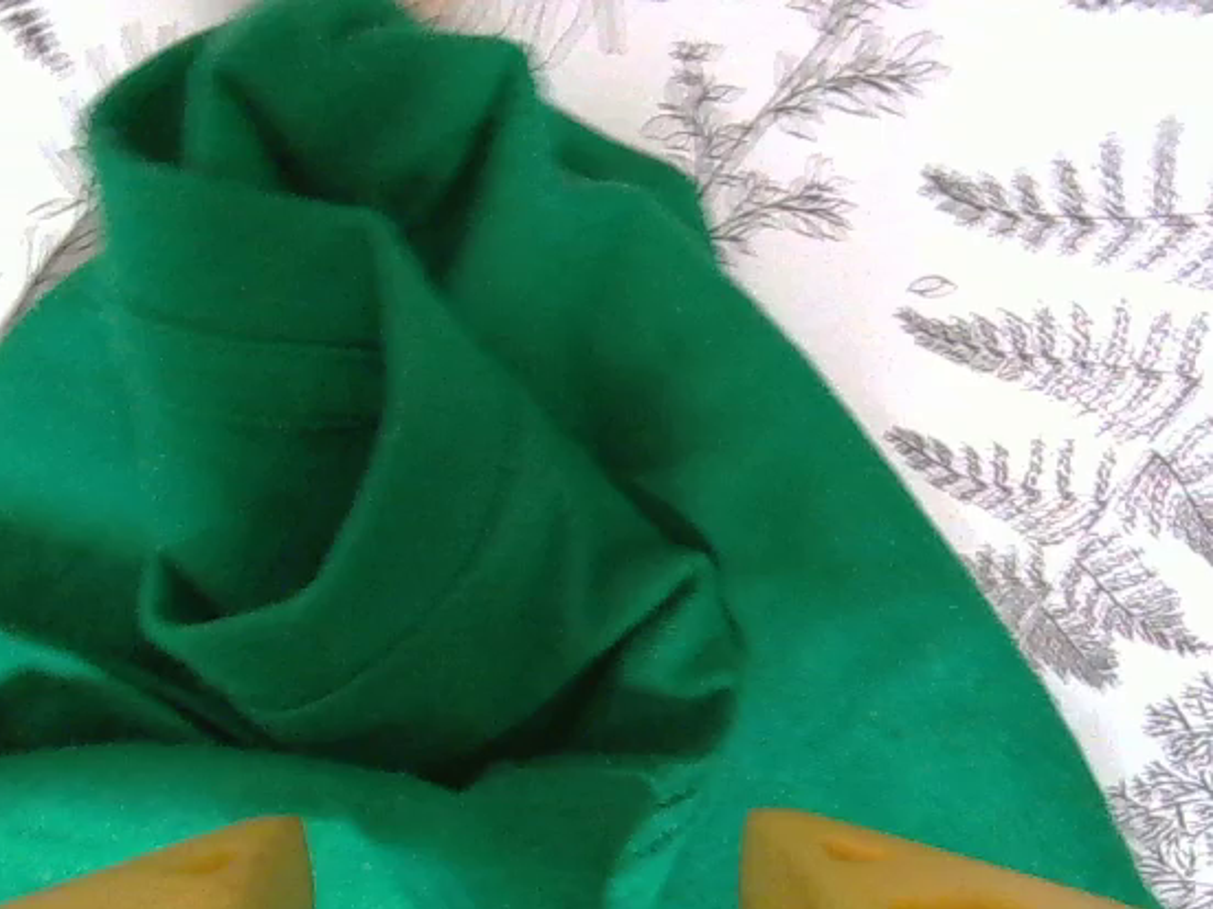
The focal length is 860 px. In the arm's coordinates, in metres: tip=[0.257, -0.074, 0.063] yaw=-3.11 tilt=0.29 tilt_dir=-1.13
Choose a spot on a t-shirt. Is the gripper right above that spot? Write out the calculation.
T-shirt: at (401, 528)
Where the gripper would land: (527, 853)
Gap right in the image ~ -0.015 m
Gap up in the image ~ 0.033 m
Image right, in the arm's axes = (cos(yaw), sin(yaw)) = (cos(-3.11), sin(-3.11)) = (-1.000, -0.032)
Image up, in the arm's axes = (-sin(yaw), cos(yaw)) = (0.032, -1.000)
Move = gap right * image right + gap up * image up = -0.015 * (-1.000, -0.032) + 0.033 * (0.032, -1.000) = (0.016, -0.033) m
New position = tip + move = (0.257, -0.074) + (0.016, -0.033) = (0.273, -0.107) m
Distance to move = sqrt(0.016**2 + (-0.033)**2) = 0.037 m
Lined up (within 0.02 m)? 0.037 >= 0.02, so no
